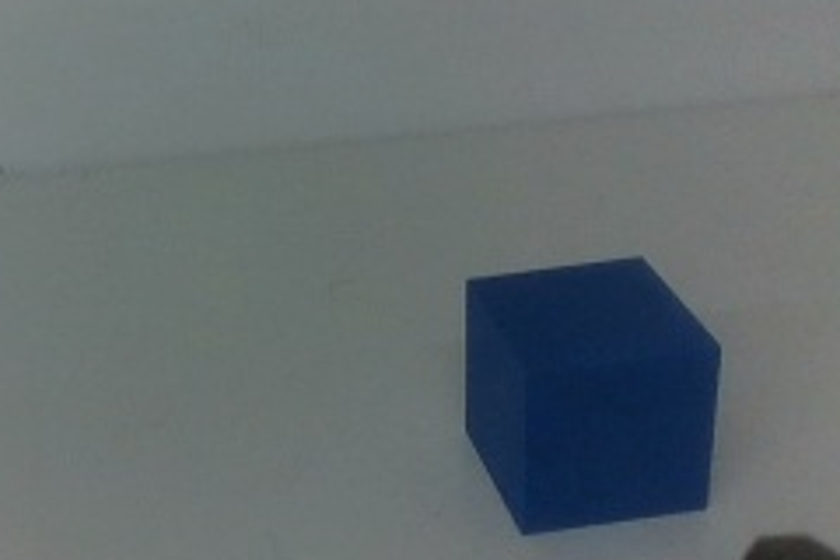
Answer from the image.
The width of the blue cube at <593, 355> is 0.07 m.
